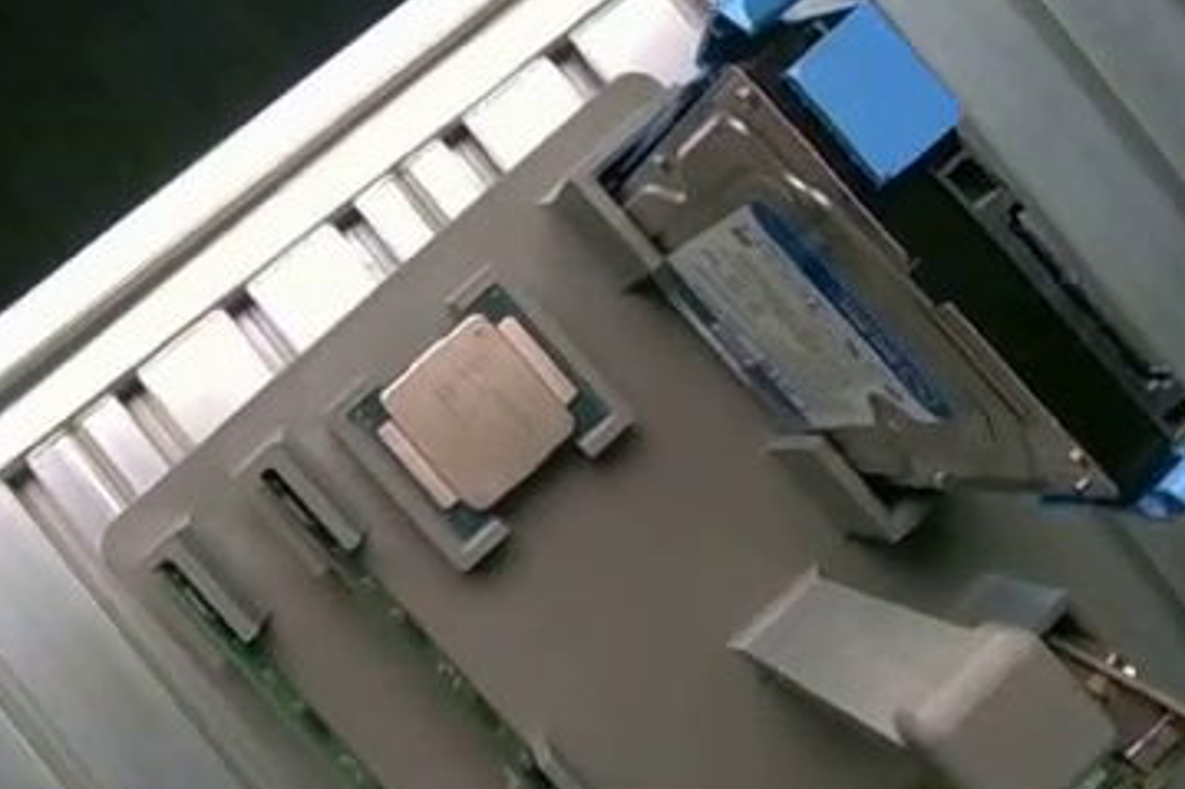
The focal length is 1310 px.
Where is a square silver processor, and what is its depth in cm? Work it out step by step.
Location: (476, 414)
Edges: (409, 475), (544, 353)
Apparent span = √((544 - 409)² + (475 - 353)²) = 182 px
True span ≈ 5.0 cm
Depth = focal length × true span / apparent span = 1310 × 5.0 / 182 = 36.0 cm
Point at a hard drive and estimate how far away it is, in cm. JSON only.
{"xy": [849, 255], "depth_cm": 23.9}
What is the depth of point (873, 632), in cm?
30.5
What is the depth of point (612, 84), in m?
0.377
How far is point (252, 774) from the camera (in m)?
0.370
